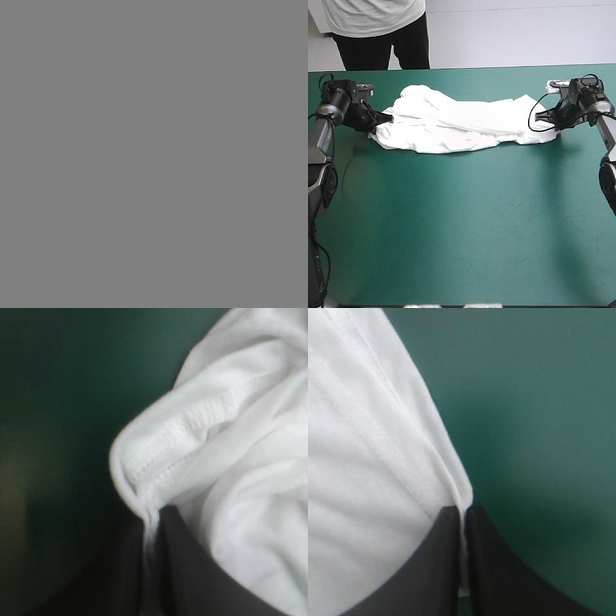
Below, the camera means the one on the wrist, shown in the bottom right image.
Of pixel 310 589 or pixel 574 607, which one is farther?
pixel 310 589

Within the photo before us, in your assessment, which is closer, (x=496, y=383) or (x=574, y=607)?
(x=574, y=607)

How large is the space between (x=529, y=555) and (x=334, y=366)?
9.3cm

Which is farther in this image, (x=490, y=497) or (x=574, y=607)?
(x=490, y=497)

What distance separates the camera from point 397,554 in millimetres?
117

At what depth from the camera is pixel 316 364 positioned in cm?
10.4

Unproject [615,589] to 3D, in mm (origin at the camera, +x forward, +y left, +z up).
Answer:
(112, -52, -43)

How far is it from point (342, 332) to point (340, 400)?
0.072 feet

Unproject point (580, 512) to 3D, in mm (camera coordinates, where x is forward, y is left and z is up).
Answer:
(107, -39, -17)

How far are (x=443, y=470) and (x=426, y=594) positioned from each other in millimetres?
49

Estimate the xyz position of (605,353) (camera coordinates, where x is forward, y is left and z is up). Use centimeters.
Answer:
(9.8, -4.4, 3.4)

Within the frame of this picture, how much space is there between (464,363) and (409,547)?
0.221 feet

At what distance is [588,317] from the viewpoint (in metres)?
0.10

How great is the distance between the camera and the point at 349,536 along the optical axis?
115 millimetres

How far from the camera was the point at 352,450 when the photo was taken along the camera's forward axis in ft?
0.35

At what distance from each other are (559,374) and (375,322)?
0.06 m

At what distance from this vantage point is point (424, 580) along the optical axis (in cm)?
7.4

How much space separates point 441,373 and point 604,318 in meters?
0.05

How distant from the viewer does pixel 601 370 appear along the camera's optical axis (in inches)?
3.90

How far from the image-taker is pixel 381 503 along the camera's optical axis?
0.367ft

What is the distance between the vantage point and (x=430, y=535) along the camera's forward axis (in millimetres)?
97
